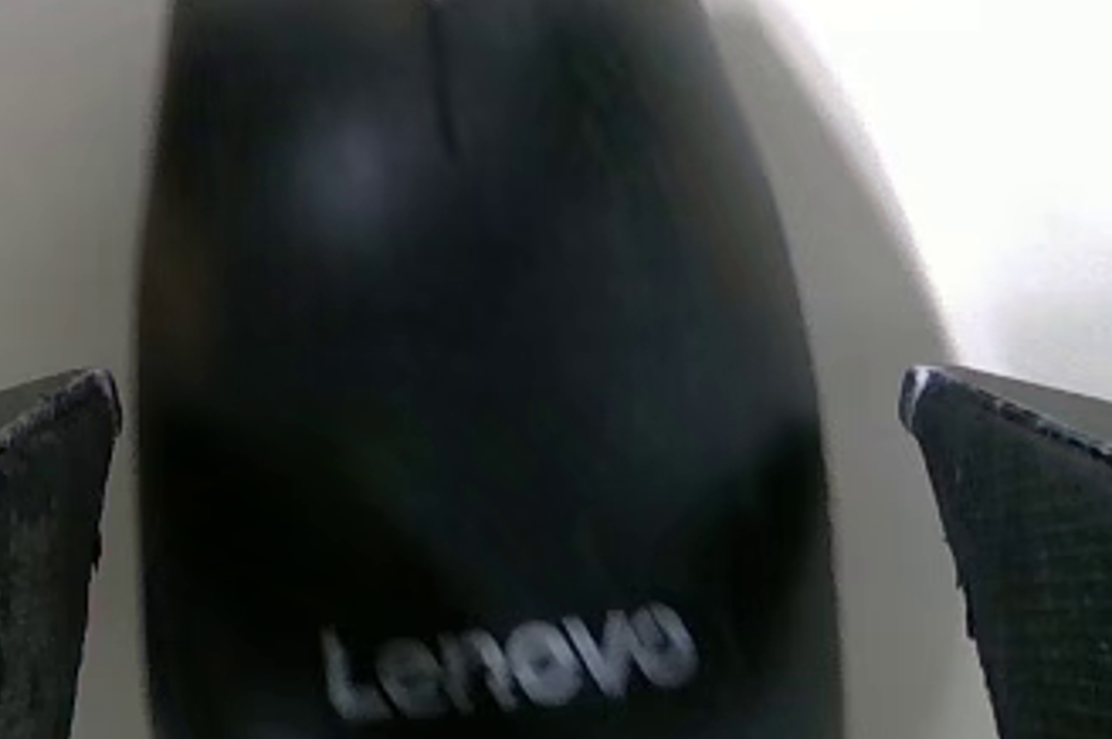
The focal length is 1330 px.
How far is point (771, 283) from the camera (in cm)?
11.4
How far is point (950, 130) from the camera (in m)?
0.15
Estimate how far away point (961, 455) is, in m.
0.10
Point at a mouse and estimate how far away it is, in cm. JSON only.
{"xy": [493, 652], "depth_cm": 9.2}
